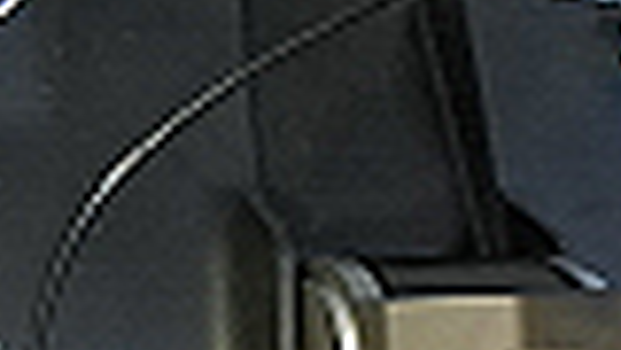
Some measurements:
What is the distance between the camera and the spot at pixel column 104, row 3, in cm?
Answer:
45 cm.
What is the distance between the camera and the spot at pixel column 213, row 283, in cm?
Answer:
42 cm.
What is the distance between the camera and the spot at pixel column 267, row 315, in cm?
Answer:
40 cm.
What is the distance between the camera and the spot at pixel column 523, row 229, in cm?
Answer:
53 cm.
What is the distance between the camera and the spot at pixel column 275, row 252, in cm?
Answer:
41 cm.
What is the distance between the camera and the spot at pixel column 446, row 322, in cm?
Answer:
31 cm.
